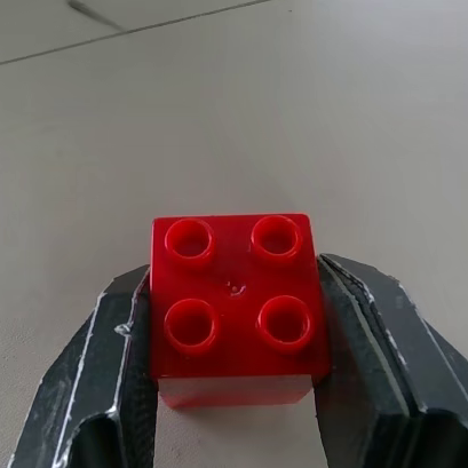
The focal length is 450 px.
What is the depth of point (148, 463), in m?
0.074
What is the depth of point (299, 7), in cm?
18.6
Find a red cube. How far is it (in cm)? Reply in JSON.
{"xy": [235, 302], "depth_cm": 7.9}
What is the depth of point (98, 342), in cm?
6.8
